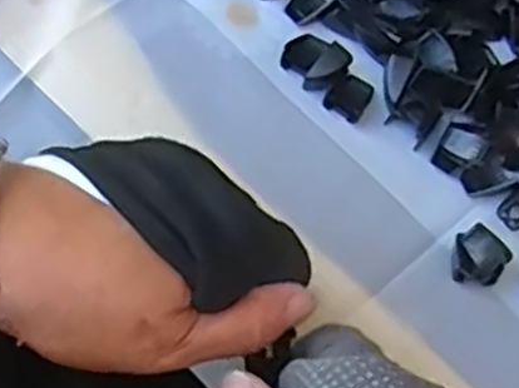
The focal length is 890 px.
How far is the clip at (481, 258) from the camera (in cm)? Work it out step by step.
Opposite edges: (481, 223), (481, 285)
Actual size: about 2.6 cm
Size in pixels = 285 - 223 = 62 px
Depth = focal length * actual size / size in pixels = 890 * 2.6 / 62 = 37.3 cm
